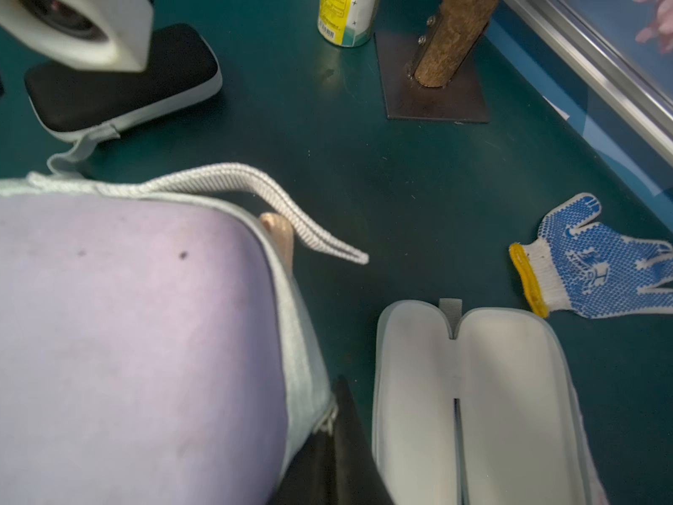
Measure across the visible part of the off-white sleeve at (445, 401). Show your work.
Physical span ≈ 15.1 cm
Edges: (373, 401), (578, 401)
Apparent span = 578 - 373 = 205 px
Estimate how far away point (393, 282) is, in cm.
29.6
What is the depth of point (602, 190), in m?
0.373
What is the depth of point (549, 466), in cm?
21.1
